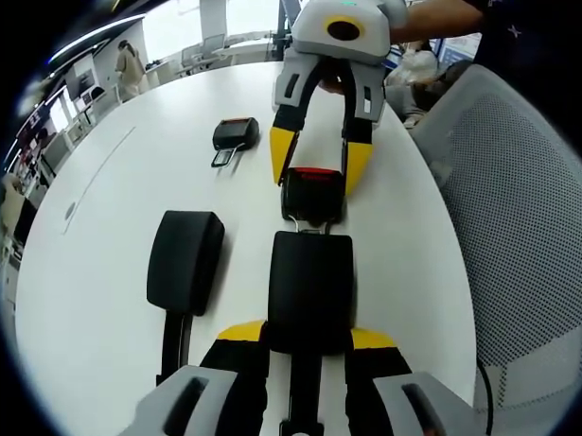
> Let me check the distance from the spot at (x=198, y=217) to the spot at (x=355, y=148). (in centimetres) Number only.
13.8
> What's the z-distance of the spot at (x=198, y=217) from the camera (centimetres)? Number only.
13.8
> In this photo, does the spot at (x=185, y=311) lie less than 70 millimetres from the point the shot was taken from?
No.
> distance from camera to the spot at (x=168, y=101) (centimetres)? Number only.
37.8
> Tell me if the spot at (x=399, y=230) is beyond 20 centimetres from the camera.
No.
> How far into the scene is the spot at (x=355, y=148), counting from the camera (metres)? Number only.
0.159
